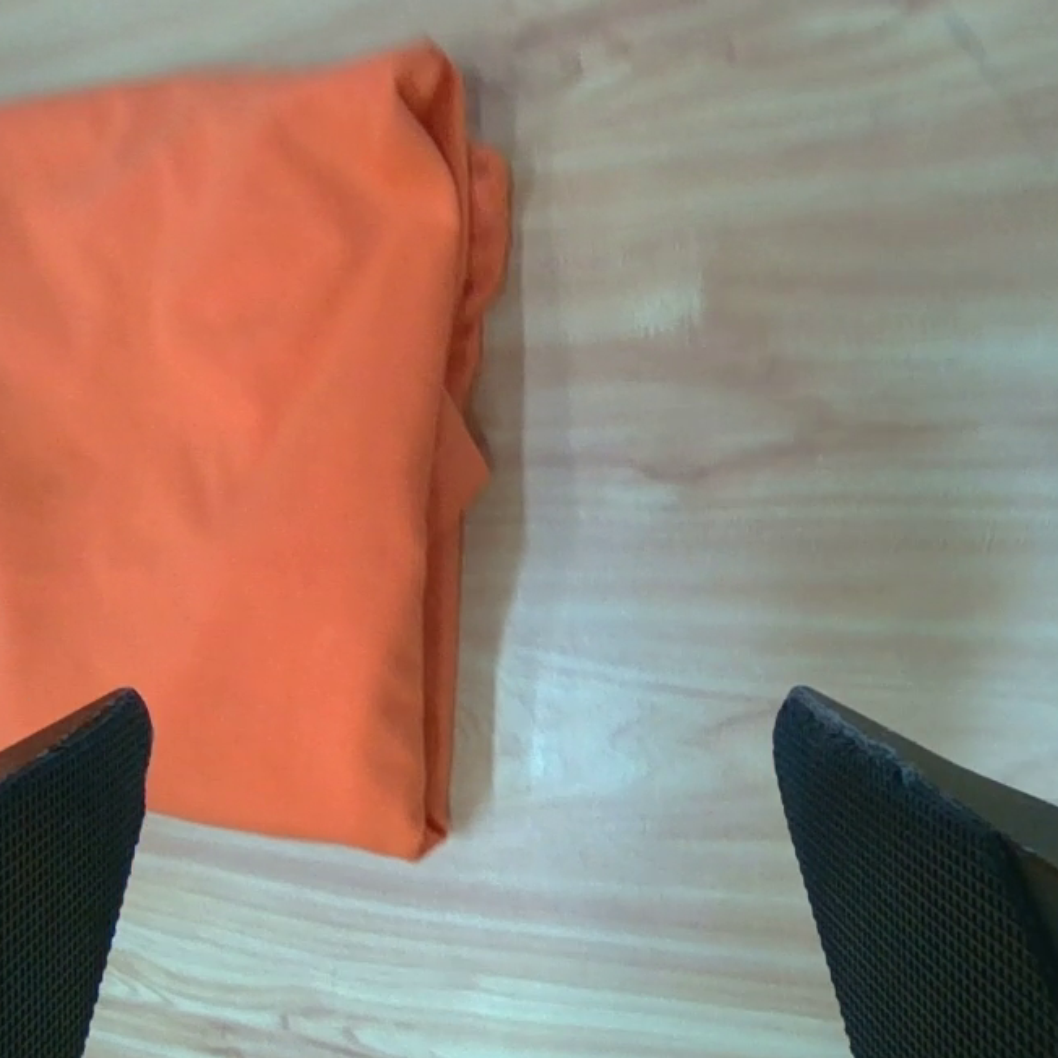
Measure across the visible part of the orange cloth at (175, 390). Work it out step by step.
Real size ~ 21.9 cm
Opposite edges: (154, 811), (192, 75)
Apparent size = sqrt((192 - 154)**2 + (811 - 75)**2) = 737 px
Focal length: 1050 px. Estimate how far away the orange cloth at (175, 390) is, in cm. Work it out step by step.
Distance = focal length * real size / apparent size = 1050 * 21.9 / 737 = 31.2 cm
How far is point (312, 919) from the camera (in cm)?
33.5
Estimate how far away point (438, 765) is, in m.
0.303
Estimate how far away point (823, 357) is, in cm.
26.7
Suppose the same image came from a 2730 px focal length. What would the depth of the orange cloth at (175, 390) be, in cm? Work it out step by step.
Distance = focal length * real size / apparent size = 2730 * 21.9 / 737 = 81.1 cm
